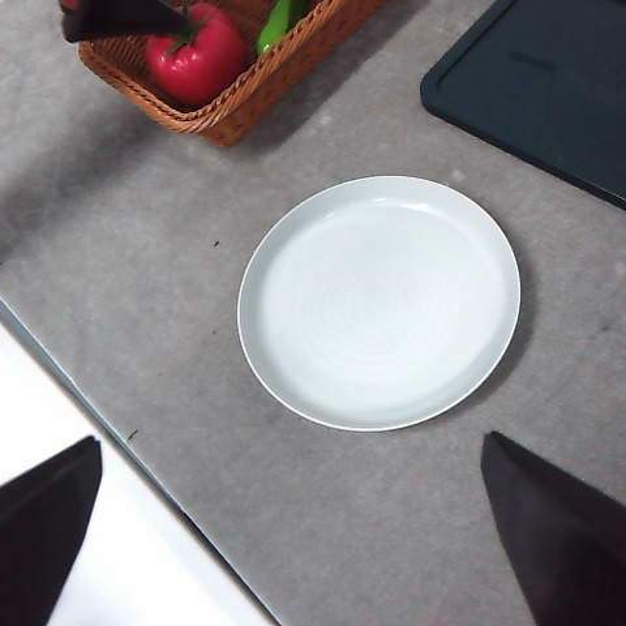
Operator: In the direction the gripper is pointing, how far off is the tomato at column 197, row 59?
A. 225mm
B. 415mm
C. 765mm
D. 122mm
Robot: B
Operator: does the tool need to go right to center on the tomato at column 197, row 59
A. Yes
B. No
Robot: B
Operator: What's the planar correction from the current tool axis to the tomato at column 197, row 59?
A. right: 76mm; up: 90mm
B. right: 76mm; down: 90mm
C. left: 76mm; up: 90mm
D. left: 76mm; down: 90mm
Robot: C
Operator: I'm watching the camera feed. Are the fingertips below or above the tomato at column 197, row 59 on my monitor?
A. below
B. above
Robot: A
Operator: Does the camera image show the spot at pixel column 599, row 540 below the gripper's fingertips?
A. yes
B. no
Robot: A
